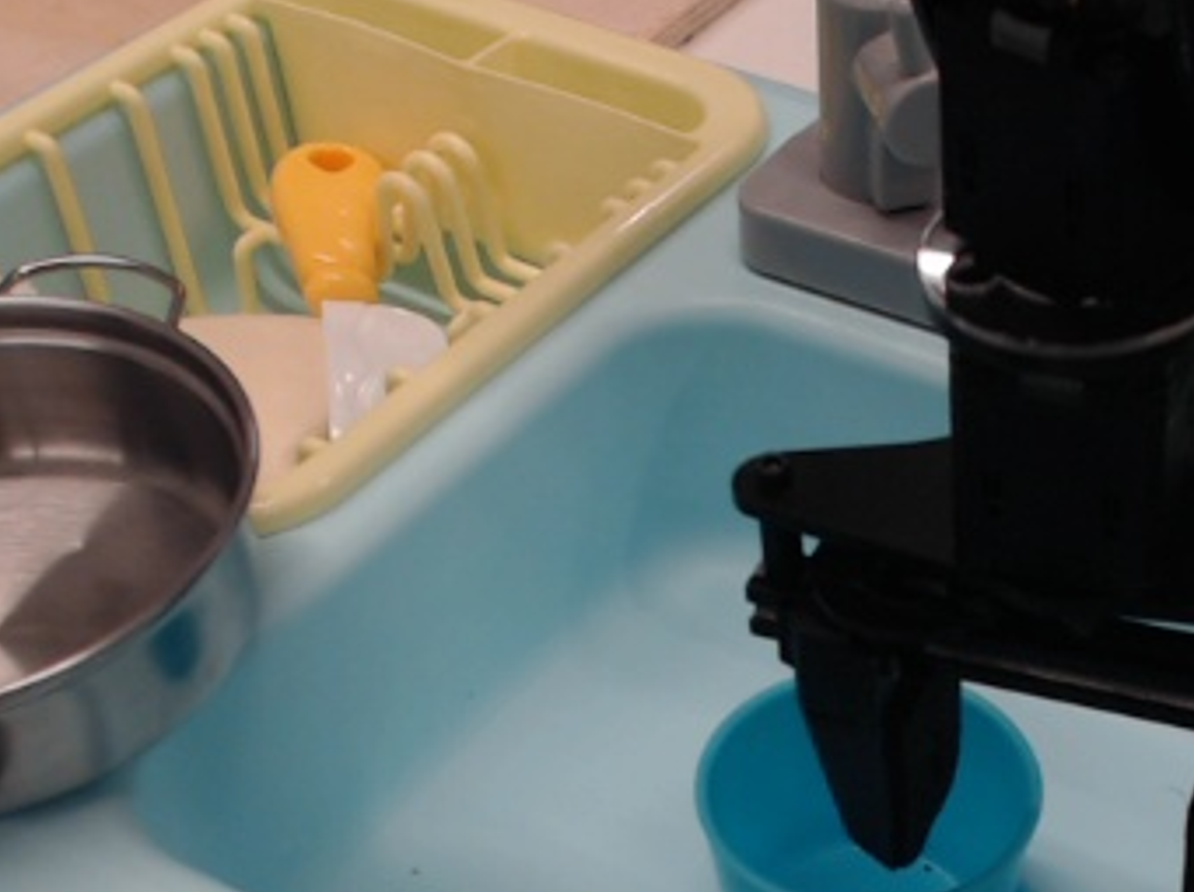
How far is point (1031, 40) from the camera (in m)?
0.234
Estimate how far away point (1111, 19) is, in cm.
23.2
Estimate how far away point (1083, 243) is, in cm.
24.6
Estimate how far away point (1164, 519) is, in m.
0.277
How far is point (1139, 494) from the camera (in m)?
0.271
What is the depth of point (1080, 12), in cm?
23.4
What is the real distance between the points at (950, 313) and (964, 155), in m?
0.018
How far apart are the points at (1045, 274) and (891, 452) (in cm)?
6.0
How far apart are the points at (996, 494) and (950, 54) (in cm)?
5.9
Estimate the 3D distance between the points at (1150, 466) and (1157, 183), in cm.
3.9
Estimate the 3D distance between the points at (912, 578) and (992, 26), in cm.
9.7
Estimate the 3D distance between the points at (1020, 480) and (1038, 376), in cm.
1.7
